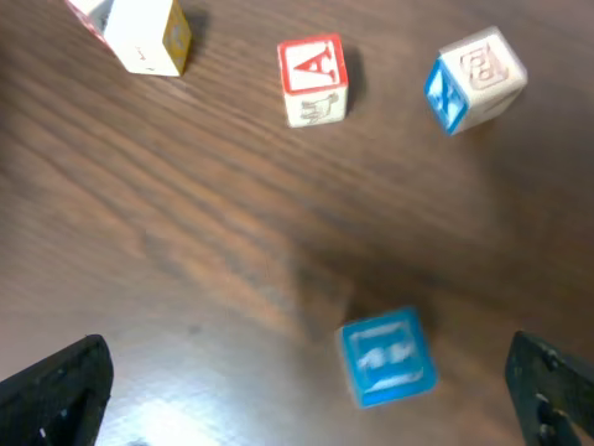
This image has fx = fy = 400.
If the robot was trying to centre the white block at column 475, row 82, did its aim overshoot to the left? yes
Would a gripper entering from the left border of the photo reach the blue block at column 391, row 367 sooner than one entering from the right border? no
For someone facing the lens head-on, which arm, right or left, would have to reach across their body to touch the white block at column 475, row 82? right
